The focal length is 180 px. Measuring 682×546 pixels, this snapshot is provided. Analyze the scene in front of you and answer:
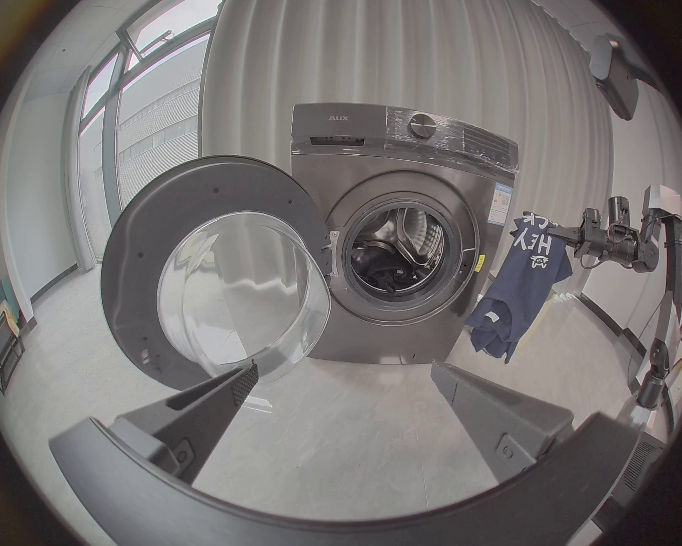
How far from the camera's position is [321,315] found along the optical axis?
1.127ft

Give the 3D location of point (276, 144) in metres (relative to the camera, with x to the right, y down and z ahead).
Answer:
(-0.317, -0.628, 0.764)

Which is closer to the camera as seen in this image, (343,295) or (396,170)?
(396,170)

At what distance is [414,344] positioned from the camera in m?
0.618

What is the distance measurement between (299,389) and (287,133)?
43.80 inches

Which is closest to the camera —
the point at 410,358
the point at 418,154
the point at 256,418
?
the point at 418,154

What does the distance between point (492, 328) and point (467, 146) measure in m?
0.450

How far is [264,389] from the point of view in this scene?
567mm

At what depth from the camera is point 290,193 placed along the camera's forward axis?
300mm

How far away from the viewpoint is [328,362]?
0.702 m

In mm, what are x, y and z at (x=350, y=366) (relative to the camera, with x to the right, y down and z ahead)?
(37, 378, 689)

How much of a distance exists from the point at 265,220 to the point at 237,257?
7.5 cm

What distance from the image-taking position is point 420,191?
1.307ft

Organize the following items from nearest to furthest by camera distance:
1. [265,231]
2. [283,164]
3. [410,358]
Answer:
[265,231] < [410,358] < [283,164]

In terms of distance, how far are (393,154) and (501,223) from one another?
0.356m

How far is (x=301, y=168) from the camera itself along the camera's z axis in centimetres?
38.8

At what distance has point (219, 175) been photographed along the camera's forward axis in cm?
20.0

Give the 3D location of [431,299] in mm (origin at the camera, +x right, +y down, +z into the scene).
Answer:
(281, 82, 532)

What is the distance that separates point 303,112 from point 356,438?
34.58 inches

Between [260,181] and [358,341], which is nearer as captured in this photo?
[260,181]

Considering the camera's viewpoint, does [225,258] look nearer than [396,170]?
Yes

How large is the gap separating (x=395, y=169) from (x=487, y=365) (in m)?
0.904

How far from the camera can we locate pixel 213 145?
745mm
